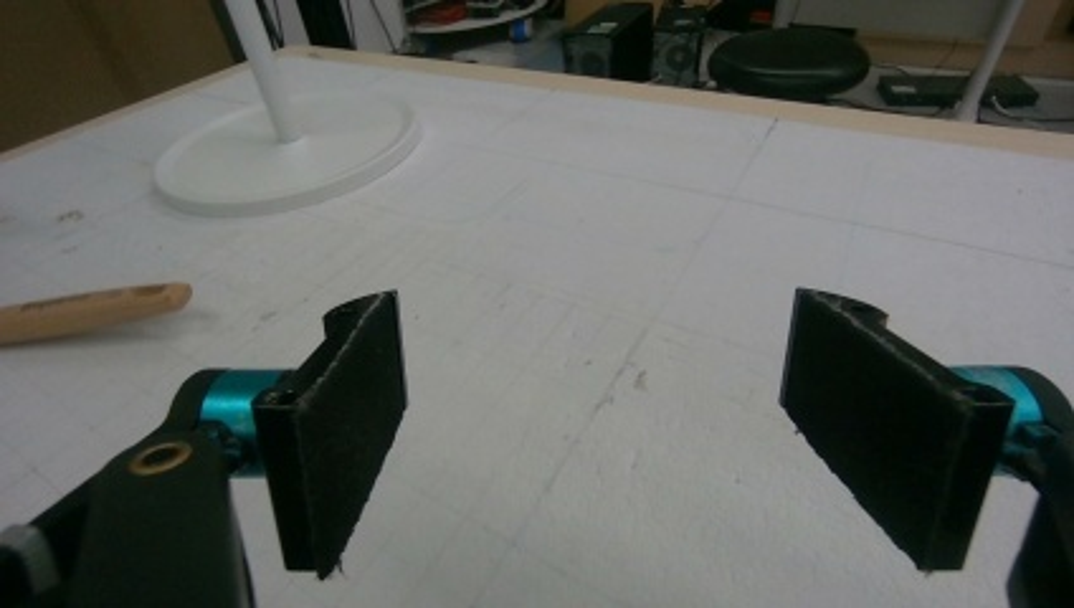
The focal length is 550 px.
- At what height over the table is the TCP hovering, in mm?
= 107
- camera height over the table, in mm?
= 186
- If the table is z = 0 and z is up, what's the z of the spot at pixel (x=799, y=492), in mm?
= 0
